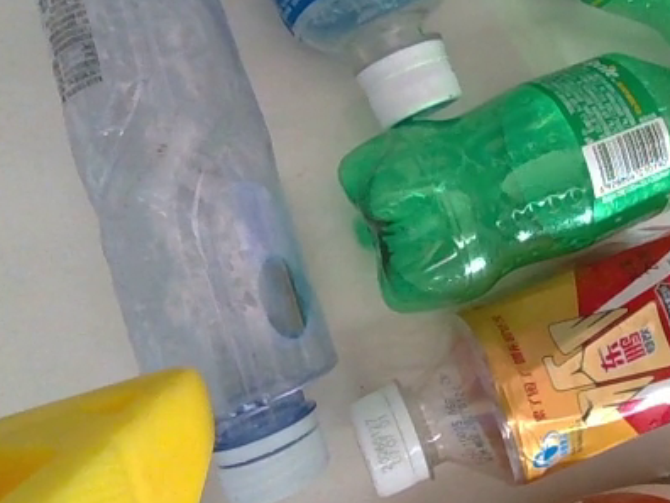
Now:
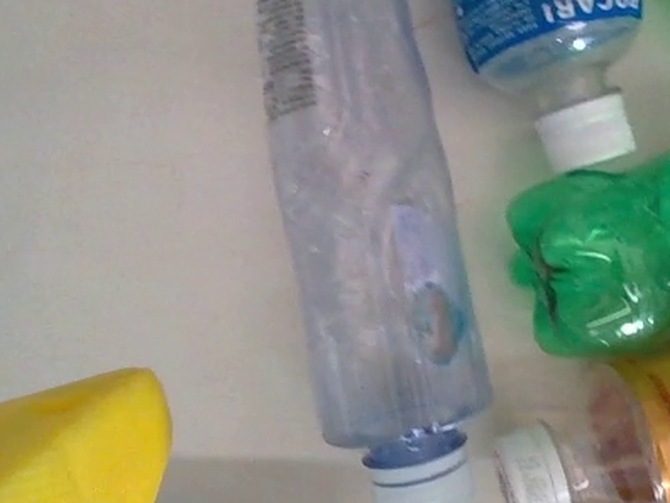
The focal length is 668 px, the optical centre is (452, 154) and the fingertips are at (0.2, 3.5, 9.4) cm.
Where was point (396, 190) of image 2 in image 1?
[201, 161]
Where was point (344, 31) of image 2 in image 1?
[129, 1]
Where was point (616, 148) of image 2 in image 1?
[438, 94]
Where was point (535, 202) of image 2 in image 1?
[361, 158]
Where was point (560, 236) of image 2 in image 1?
[385, 189]
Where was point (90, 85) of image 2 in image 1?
out of view
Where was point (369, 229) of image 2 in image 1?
[174, 204]
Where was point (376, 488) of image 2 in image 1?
[221, 471]
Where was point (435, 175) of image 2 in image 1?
[251, 143]
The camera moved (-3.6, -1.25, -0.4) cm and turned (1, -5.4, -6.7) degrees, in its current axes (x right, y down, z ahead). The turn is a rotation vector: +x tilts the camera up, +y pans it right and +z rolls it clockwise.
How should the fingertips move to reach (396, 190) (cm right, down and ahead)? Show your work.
Match in image 1: (201, 161)
Lens distortion: small
Without the rotation = (201, 161) rotated by (-1, 5.4, 6.7) degrees = (271, 147)
Shift in x = 271 − 396 = -125 px
Pixels from centre = 271 − 452 = -181 px
Depth = (focal length × move right − pixels from centre × move ahead) / shift = (668 × (-3.6) − (-181) × (-0.4)) / (-125) = (-2404.8 − 72.4) / (-125) = -2477.2 / (-125) = 19.8 cm
Right of the camera = (x − centre x) × depth / focal length = (396 − 452) × 19.8 / 668 = -1.7 cm
Down from the camera = (y − centre y) × depth / focal length = (190 − 154) × 19.8 / 668 = 1.1 cm
Offset = (right, down, depth) − fingertips = (-1.7, 1.1, 19.8) − (0.2, 3.5, 9.4) = (-1.9, -2.4, 10.4) cm
Between the fingers? no
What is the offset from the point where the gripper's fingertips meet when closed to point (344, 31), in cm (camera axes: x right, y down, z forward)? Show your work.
Match in image 1: (129, 1)
Lens distortion: small
Without the rotation = (129, 1) rotated by (-1, 5.4, 6.7) degrees = (223, -13)
Shift in x = 223 − 344 = -121 px
Pixels from centre = 223 − 452 = -229 px
Depth = (focal length × move right − pixels from centre × move ahead) / shift = (668 × (-3.6) − (-229) × (-0.4)) / (-121) = (-2404.8 − 91.6) / (-121) = -2496.4 / (-121) = 20.6 cm
Right of the camera = (x − centre x) × depth / focal length = (344 − 452) × 20.6 / 668 = -3.3 cm
Down from the camera = (y − centre y) × depth / focal length = (31 − 154) × 20.6 / 668 = -3.8 cm
Offset = (right, down, depth) − fingertips = (-3.3, -3.8, 20.6) − (0.2, 3.5, 9.4) = (-3.5, -7.3, 11.2) cm
Between the fingers? no
